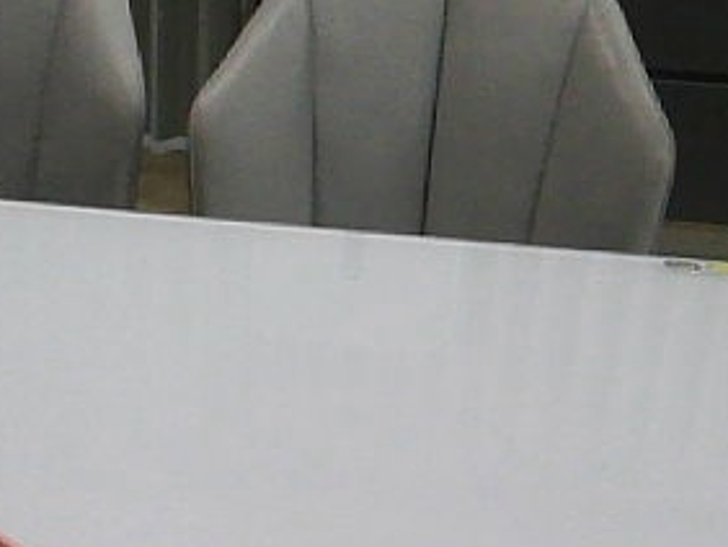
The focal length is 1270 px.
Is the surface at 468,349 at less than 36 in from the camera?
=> Yes
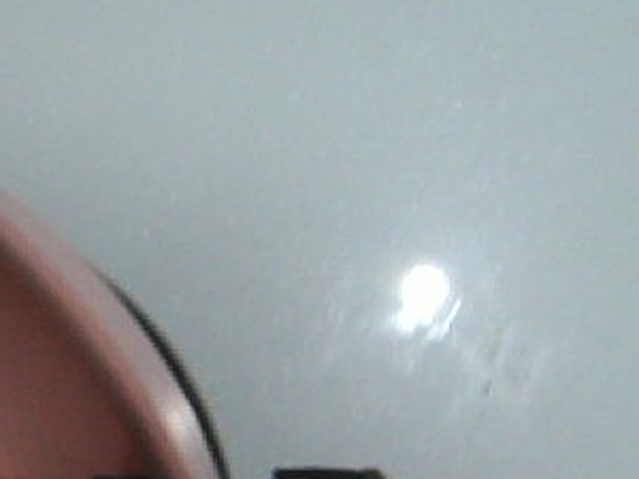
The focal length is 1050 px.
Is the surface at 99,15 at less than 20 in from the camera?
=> Yes
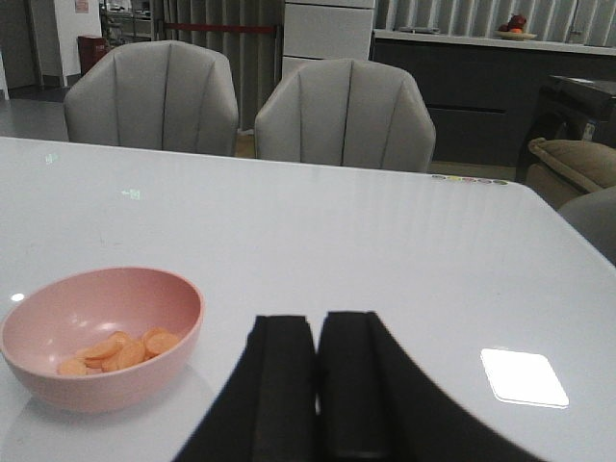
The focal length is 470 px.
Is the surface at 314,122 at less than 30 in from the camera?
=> No
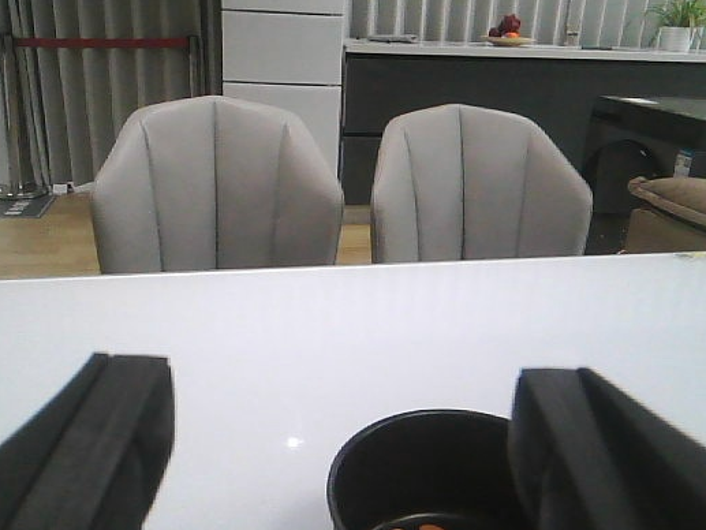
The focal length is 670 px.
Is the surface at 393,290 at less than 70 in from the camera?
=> Yes
